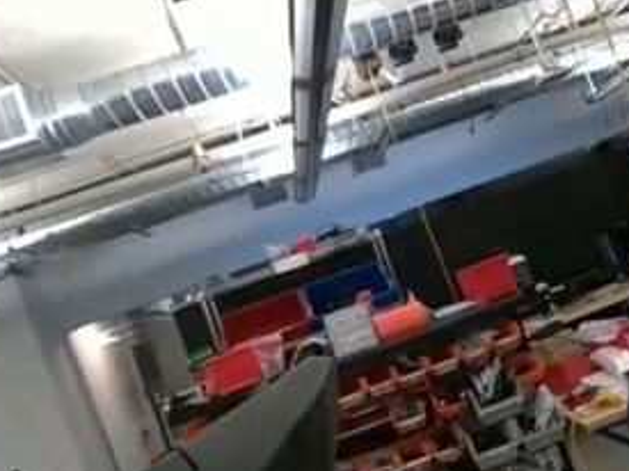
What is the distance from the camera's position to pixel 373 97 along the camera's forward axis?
4.96 metres

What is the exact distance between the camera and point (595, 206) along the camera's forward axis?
4.80m

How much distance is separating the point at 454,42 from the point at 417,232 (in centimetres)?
128.9

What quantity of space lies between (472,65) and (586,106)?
38.23 inches

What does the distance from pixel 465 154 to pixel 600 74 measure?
114.9cm

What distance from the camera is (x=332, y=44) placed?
111.25 inches

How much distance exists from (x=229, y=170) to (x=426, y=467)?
10.661 feet

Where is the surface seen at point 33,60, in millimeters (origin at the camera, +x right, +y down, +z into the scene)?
(-1365, -859, 3860)

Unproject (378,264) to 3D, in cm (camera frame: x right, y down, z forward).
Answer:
(41.0, 17.8, 455.3)

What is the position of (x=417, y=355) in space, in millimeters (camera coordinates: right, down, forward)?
(324, 372, 2251)

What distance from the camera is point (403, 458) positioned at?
7.247 ft

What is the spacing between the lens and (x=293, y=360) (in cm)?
236.8

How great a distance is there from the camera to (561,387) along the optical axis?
98.57 inches

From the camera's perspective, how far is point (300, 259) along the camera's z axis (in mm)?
4596

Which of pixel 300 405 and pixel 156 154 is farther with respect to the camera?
pixel 156 154

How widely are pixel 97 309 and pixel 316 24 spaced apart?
341.1cm

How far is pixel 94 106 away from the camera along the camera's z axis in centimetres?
393.0

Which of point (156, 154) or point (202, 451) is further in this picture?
point (156, 154)

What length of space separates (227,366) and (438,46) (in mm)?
3075

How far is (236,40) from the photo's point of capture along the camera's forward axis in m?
4.01
